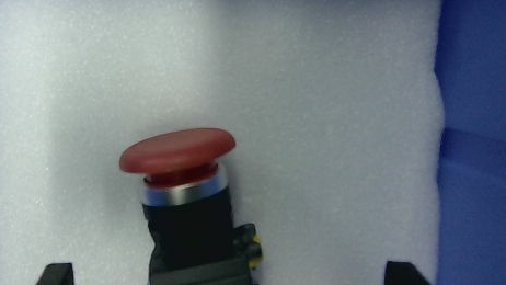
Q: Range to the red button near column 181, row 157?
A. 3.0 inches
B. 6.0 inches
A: B
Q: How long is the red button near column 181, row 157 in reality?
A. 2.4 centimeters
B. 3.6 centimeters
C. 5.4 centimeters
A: B
